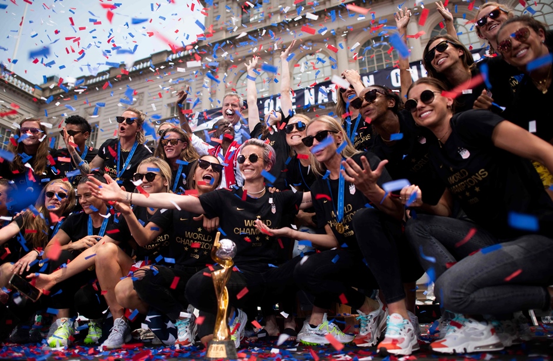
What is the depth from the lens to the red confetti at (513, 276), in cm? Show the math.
Edges: (504, 281), (522, 269)
Actual size across the line of sight: about 12.1 cm
Size in the image = sqrt((522 - 504)^2 + (281 - 269)^2) = 22 px
Focal length: about 350 px
Depth = focal length * actual size / size in the image = 350 * 12.1 / 22 = 192.5 cm
